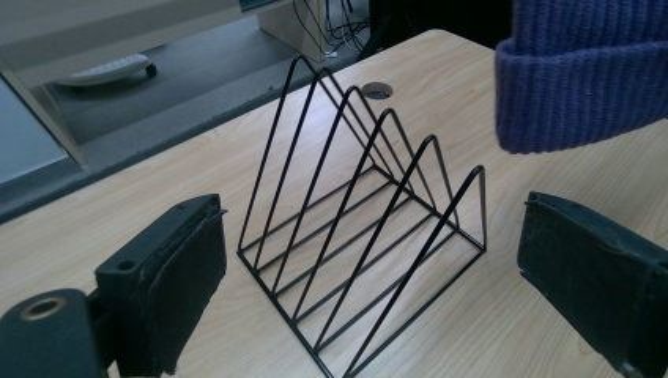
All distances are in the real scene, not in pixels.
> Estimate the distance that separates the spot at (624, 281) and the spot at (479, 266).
11.2 in
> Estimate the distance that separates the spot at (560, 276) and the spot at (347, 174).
13.3 in
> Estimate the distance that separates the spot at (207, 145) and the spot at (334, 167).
6.9 in
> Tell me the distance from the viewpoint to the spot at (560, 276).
3.1 in
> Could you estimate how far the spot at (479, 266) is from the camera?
12.9 in
